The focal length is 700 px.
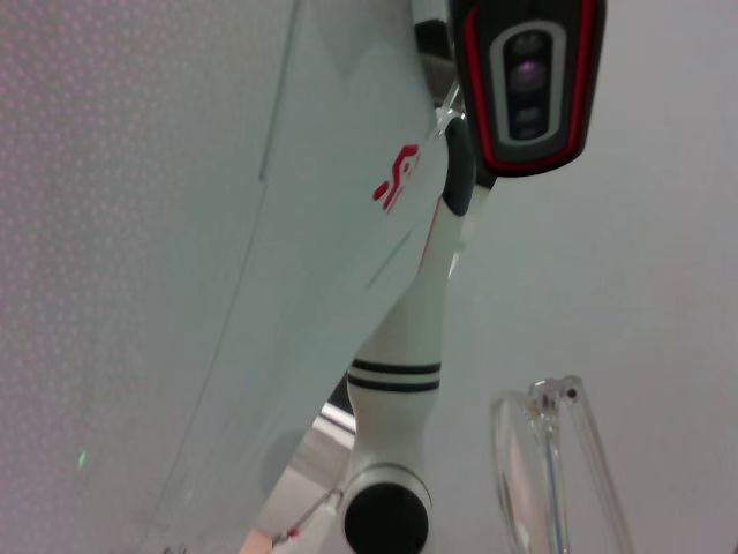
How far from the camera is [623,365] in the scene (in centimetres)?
76.5

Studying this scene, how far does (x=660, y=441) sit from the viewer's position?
746 mm

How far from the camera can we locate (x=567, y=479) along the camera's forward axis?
0.764 meters

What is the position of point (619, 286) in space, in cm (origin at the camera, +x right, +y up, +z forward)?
(26.9, -0.9, 77.7)

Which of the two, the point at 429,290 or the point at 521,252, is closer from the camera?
the point at 429,290

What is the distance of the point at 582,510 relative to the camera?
2.482 ft

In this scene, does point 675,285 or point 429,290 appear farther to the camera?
point 675,285

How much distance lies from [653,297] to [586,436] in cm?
16.9

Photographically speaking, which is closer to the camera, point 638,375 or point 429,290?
point 429,290

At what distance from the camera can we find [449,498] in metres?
0.783

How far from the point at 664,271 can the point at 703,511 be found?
0.828ft

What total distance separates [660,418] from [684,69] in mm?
386

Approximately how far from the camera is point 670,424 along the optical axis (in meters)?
0.746

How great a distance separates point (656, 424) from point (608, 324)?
115mm

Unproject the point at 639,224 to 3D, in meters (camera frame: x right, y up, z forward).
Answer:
(0.292, 0.060, 0.782)

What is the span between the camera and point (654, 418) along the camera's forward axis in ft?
2.463

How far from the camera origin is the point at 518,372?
78.7cm

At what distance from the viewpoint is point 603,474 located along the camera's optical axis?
0.754 m

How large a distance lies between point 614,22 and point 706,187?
0.216m

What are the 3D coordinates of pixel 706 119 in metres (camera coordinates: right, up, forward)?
(0.363, 0.176, 0.778)

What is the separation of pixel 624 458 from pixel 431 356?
14.93 inches
